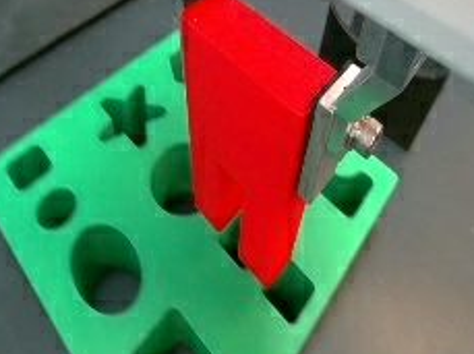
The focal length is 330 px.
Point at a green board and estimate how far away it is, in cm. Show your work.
Location: (100, 191)
Edges: (5, 151), (306, 336)
Apparent size = √((306 - 5)² + (336 - 151)²) = 353 px
True size ≈ 23.9 cm
Depth = focal length × true size / apparent size = 330 × 23.9 / 353 = 22.3 cm
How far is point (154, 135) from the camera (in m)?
0.260
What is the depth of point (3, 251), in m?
0.260
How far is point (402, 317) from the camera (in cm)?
25.2
